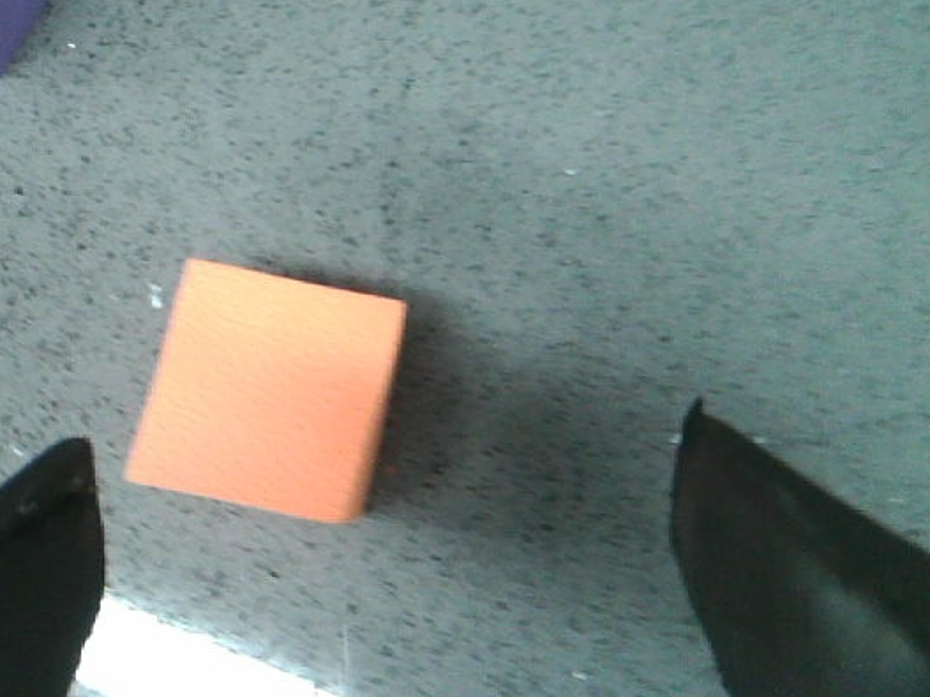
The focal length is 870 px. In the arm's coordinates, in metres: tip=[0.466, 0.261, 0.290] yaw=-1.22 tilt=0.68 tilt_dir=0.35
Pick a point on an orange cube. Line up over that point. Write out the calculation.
Orange cube: pixel (274, 378)
Where the gripper would land: (394, 521)
Error right in the image: about -0.030 m
Error up in the image: about 0.034 m
Image right, in the arm's axes = (cos(yaw), sin(yaw)) = (cos(-1.22), sin(-1.22)) = (0.344, -0.939)
Image up, in the arm's axes = (-sin(yaw), cos(yaw)) = (0.939, 0.344)
Move = error right * image right + error up * image up = -0.030 * (0.344, -0.939) + 0.034 * (0.939, 0.344) = (0.022, 0.040) m
New position = tip + move = (0.466, 0.261) + (0.022, 0.040) = (0.488, 0.301) m
Distance to move = sqrt(0.022^2 + 0.040^2) = 0.046 m
Lined up before moving (within 0.02 m)? 0.046 >= 0.02, so no
